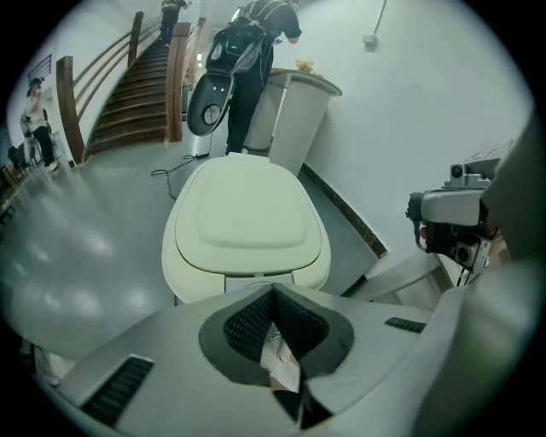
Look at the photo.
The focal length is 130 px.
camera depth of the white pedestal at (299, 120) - 30 inches
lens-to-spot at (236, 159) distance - 11 inches
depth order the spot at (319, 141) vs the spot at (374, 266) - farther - The spot at (319, 141)
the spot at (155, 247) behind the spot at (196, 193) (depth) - 12 inches
